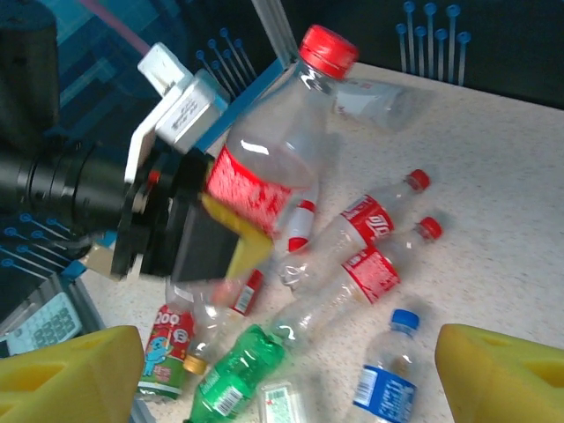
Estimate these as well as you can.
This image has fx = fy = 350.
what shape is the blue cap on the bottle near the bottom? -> it's a short, round cylinder.
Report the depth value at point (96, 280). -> 25.9 in
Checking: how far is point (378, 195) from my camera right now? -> 18.0 in
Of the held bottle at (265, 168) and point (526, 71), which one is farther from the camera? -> point (526, 71)
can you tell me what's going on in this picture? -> a black robot gripper is next to a clear bottle with a red cap, above a speckled pale surface with several other plastic bottles lying on it.
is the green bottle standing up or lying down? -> it's lying down on its side.
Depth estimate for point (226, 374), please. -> 15.9 in
